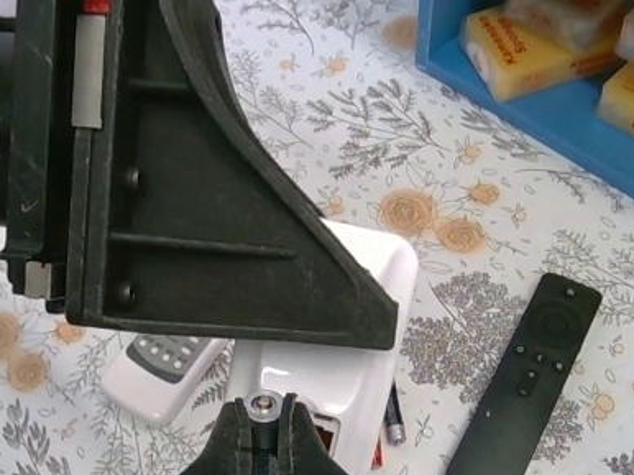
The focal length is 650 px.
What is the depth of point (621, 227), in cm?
42.6
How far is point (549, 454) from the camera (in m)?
0.37
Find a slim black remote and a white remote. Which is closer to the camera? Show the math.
Slim black remote: pixel (495, 451), depth: about 36.1 cm
White remote: pixel (151, 378), depth: about 40.4 cm
Compare the depths: 36.1 < 40.4
Answer: slim black remote
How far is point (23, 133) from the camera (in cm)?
15.8
